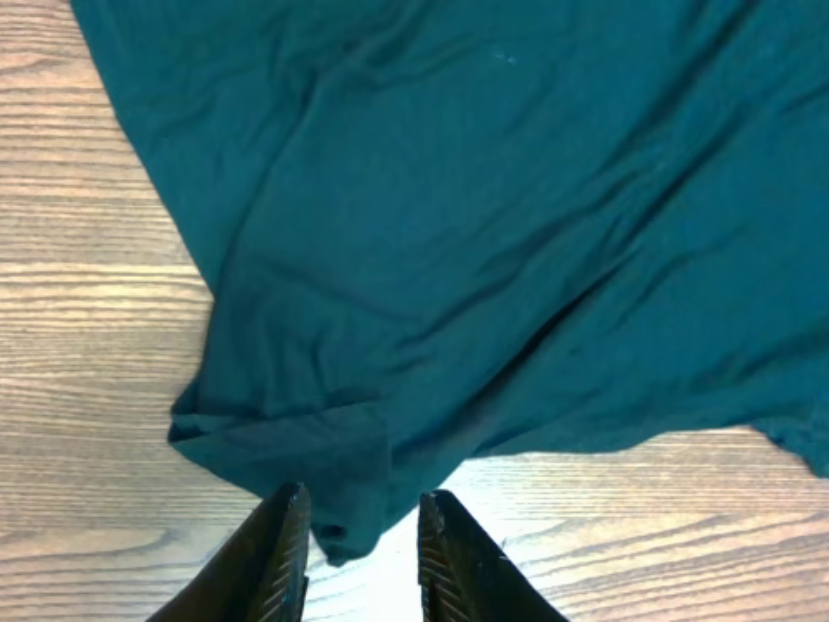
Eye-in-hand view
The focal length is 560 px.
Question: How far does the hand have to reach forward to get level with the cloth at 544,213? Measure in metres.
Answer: 0.281 m

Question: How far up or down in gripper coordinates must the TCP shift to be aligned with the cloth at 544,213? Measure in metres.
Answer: Down by 0.030 m

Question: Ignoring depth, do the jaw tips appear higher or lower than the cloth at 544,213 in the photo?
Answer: Lower

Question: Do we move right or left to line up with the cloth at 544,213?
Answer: Right

